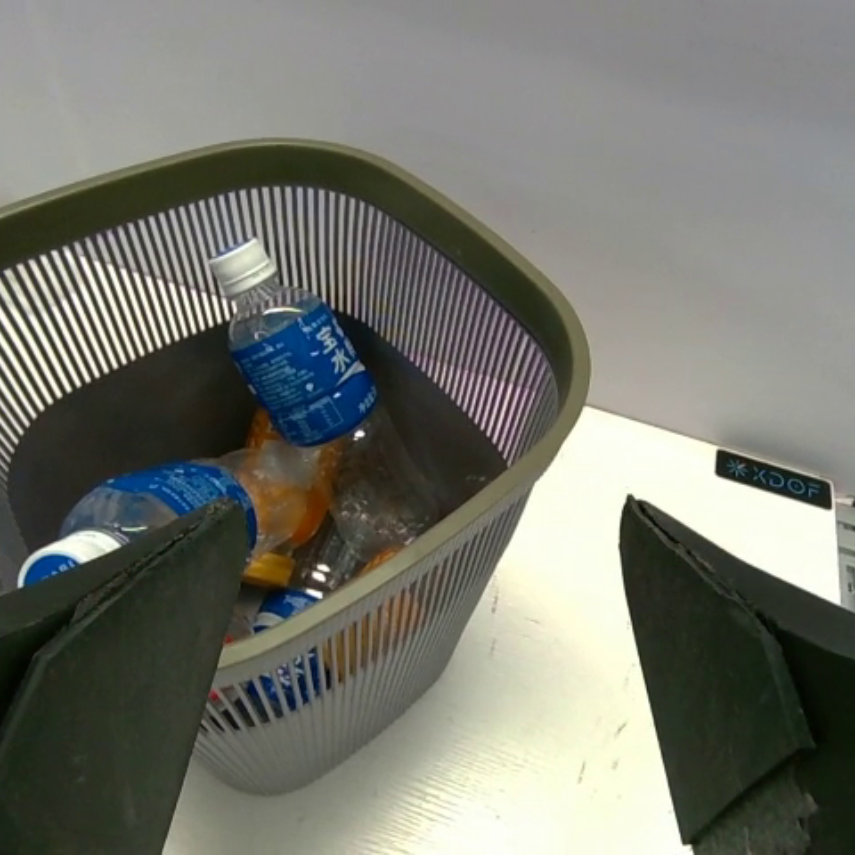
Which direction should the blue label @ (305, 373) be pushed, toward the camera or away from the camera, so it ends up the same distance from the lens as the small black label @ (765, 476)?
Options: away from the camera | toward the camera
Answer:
away from the camera
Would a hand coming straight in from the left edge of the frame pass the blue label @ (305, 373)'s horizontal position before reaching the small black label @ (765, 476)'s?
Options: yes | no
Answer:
yes
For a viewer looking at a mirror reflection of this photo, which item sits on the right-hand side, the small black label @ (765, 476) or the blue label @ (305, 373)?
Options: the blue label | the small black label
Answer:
the blue label
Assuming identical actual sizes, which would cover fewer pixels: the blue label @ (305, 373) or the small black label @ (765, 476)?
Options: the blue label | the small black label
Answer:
the small black label
